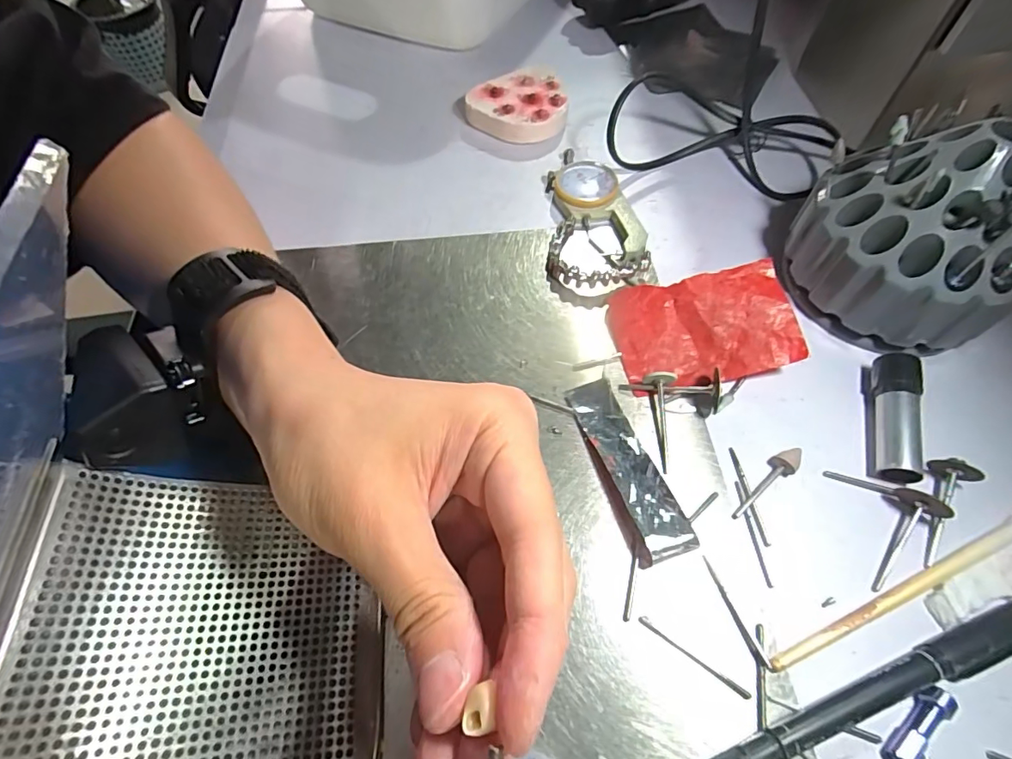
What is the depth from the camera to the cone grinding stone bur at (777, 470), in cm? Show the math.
Opposite edges: (732, 513), (801, 458)
True size across the line of sight ≈ 3.9 cm
Apparent size = √((801 − 732)² + (513 − 458)²) = 88 px
Focal length ≈ 500 px
Distance = focal length × true size / apparent size = 500 × 3.9 / 88 = 22.2 cm
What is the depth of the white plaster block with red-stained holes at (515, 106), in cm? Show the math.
Opposite edges: (464, 106), (568, 106)
True size across the line of sight ≈ 7.2 cm
Apparent size = 568 − 464 = 104 px
Distance = focal length × true size / apparent size = 500 × 7.2 / 104 = 34.6 cm
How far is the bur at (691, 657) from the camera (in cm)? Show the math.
Opposite edges: (638, 617), (751, 698)
True size across the line of sight ≈ 5.2 cm
Apparent size = √((751 − 638)² + (698 − 617)²) = 139 px
Distance = focal length × true size / apparent size = 500 × 5.2 / 139 = 18.7 cm
